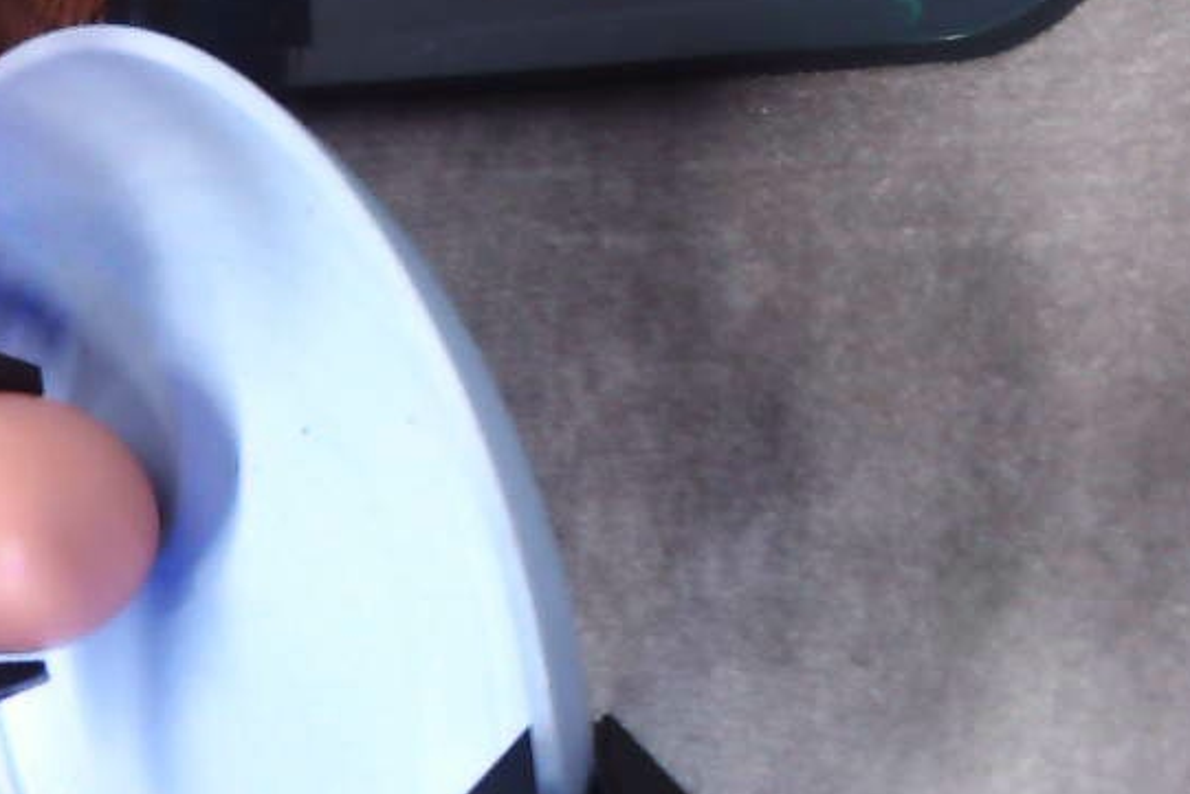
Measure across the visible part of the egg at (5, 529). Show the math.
Actual size: about 4.2 cm
Endpoints: (5, 394), (5, 652)
Size in the image = 652 - 394 = 258 px
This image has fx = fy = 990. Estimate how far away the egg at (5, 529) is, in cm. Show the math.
Distance from the camera = focal length * actual size / size in the image = 990 * 4.2 / 258 = 16.1 cm
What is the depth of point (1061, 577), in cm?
15.9
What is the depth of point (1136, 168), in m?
0.154
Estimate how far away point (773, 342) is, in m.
0.186
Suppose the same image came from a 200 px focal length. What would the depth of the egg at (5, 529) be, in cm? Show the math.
Distance from the camera = focal length * actual size / size in the image = 200 * 4.2 / 258 = 3.3 cm
